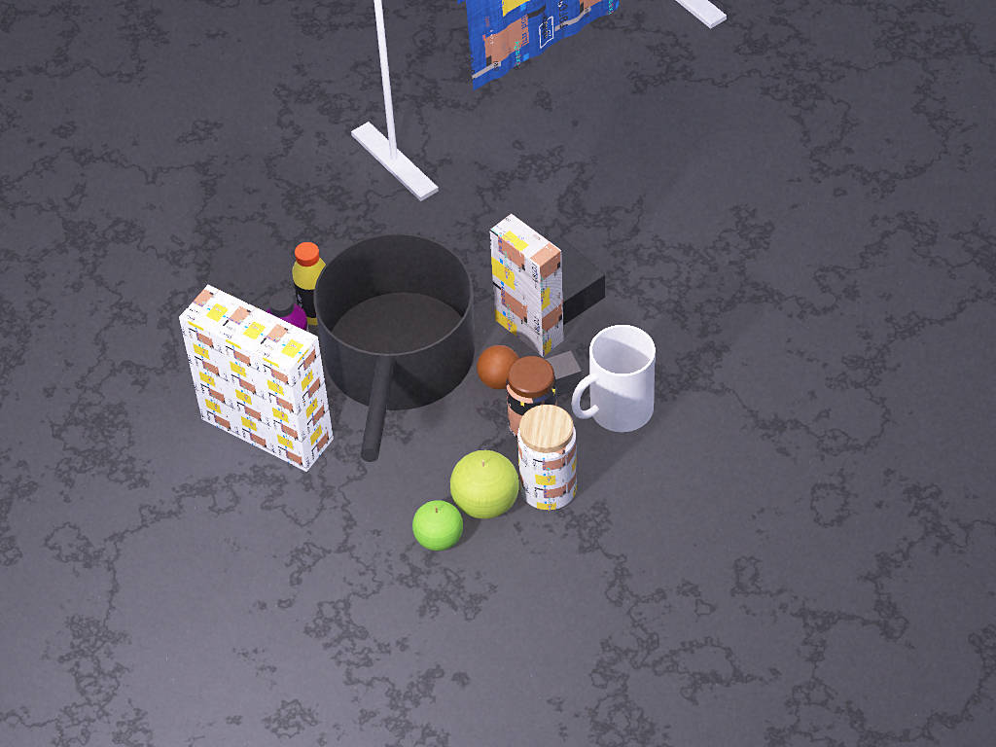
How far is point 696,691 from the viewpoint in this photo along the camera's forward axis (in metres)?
2.755

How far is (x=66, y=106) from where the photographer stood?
3373 mm

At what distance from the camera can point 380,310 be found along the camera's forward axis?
3116 mm

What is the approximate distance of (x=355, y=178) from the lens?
326.7 cm

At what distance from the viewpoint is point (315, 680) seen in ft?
9.127

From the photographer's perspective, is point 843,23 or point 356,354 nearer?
point 356,354

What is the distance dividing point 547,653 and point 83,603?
56.0 cm

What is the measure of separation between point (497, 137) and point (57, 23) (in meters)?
0.687

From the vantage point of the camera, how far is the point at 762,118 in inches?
130.27

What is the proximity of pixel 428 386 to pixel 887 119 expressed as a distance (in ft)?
2.579

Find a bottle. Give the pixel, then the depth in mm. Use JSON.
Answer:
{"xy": [306, 277], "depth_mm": 3040}

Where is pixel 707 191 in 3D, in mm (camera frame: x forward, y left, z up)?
(3229, -283, 246)

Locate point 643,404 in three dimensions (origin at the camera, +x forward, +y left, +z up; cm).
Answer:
(295.5, -18.0, -3.8)

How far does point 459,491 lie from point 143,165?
2.459ft

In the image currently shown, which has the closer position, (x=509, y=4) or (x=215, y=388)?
(x=215, y=388)

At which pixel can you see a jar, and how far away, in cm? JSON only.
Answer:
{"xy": [528, 388], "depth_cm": 290.0}

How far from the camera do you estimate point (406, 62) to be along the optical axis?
3.401 meters

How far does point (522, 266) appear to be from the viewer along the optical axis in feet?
9.702
